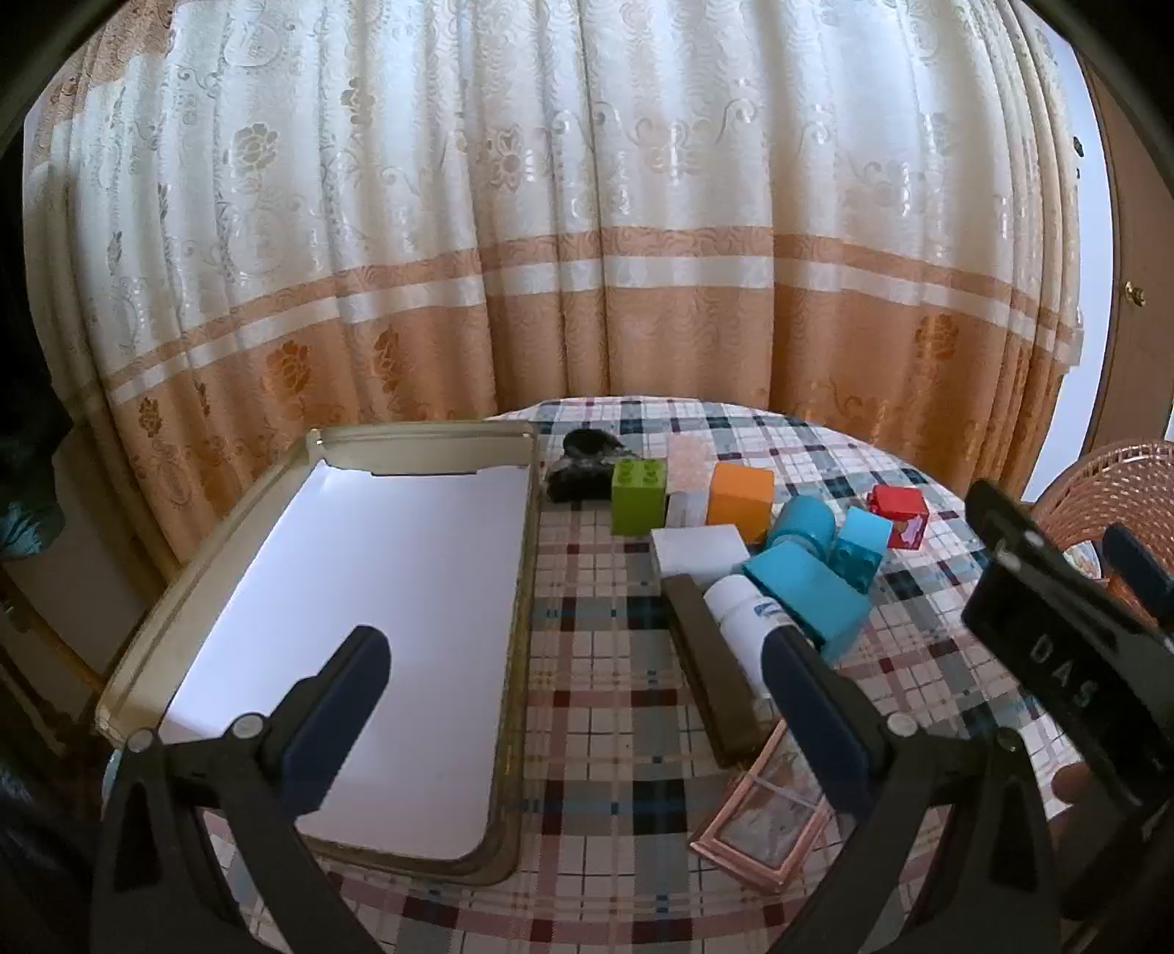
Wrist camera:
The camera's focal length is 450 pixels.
Prompt: If a portrait-mode effect kept the foreground crisp and blurred the background, which of the green block at (639, 496) or the long dark bar would end up blurrier?
A) the long dark bar
B) the green block
Response: B

Prompt: Which fits the blank to make this true, farther from or closer to: 'the green block at (639, 496) is ___ the camera than the long dark bar'?
A) farther from
B) closer to
Response: A

